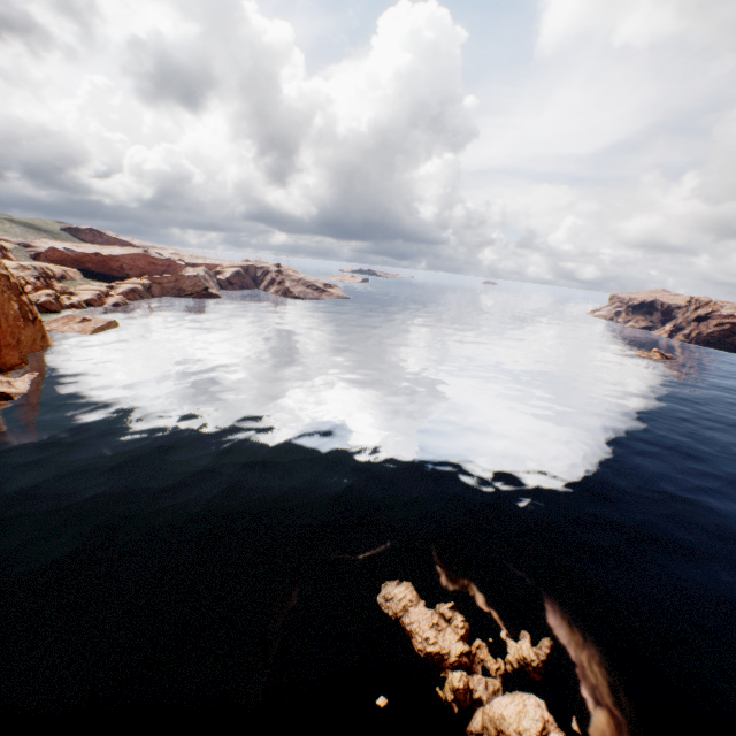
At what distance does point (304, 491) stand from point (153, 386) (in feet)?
98.5

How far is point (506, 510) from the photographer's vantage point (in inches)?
1243

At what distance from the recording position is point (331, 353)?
236ft

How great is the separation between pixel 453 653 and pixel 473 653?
1.28 meters

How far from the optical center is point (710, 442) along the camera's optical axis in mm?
49281

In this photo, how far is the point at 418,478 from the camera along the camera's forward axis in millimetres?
34656

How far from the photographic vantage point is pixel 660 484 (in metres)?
37.8

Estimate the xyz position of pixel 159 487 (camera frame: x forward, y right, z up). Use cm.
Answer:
(3006, -1705, -972)

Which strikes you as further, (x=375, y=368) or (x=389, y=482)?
(x=375, y=368)

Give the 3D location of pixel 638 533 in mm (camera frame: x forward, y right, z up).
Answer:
(30406, 22377, -13635)

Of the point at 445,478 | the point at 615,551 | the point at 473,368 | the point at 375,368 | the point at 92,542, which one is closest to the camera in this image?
the point at 92,542

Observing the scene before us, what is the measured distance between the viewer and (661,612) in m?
23.3

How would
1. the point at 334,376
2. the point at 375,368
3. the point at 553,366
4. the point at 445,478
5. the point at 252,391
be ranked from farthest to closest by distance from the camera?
the point at 553,366 > the point at 375,368 > the point at 334,376 > the point at 252,391 > the point at 445,478

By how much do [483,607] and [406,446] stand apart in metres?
19.0

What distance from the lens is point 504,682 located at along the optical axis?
18578 mm

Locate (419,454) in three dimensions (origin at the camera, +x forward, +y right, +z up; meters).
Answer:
(38.78, 5.39, -9.15)

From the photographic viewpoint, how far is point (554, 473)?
38000mm

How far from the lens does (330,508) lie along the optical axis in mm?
29516

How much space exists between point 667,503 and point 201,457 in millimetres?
44221

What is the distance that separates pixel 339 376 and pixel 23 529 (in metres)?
40.8

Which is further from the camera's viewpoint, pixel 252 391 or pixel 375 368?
pixel 375 368

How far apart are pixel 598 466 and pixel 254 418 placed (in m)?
38.9
